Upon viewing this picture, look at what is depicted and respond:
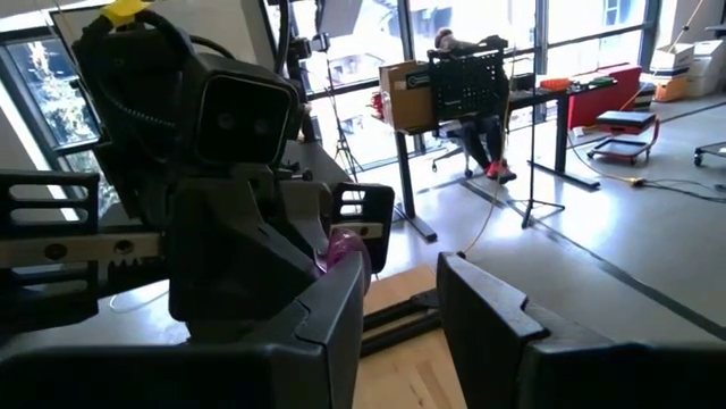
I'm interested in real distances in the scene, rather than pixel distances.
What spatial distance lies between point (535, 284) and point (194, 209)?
6.882 feet

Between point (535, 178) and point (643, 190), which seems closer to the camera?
point (643, 190)

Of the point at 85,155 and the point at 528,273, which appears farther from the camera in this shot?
the point at 85,155

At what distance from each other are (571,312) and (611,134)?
2.653 meters

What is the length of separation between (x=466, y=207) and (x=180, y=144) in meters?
2.818

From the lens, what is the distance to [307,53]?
1.128m

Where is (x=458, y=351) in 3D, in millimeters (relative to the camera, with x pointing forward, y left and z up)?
(87, -21, -35)

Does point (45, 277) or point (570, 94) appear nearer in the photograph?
point (45, 277)

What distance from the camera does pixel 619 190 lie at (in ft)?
8.901

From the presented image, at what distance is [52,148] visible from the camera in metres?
2.952

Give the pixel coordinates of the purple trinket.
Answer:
(342,243)

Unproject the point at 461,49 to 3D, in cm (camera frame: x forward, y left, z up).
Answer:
(205.5, -50.8, 86.8)

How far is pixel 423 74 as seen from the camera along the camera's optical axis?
2143 millimetres

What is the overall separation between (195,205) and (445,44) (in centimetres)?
225.7

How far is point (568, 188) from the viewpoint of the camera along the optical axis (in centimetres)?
286.9

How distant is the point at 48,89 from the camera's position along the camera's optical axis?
9.325 ft

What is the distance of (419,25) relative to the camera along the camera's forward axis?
357.6 cm

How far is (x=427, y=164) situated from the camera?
12.563 feet
